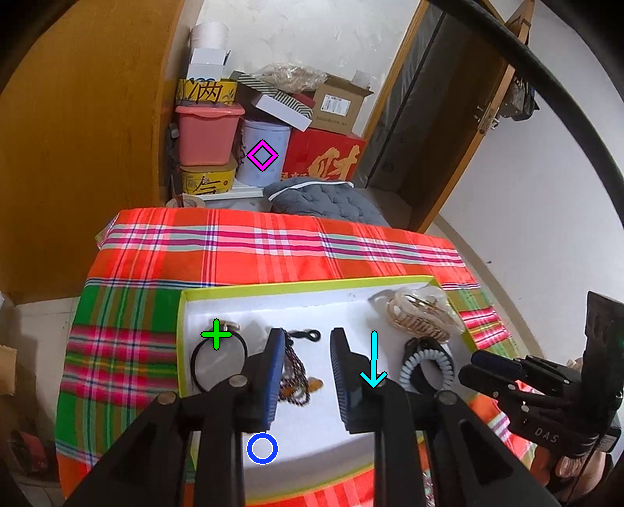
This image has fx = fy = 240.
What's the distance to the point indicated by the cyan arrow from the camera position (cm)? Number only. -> 7.5
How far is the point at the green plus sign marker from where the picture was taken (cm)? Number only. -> 16.9
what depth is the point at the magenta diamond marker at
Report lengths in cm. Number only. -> 80.1
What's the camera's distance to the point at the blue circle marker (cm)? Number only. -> 13.0
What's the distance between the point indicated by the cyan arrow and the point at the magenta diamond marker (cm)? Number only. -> 88.7
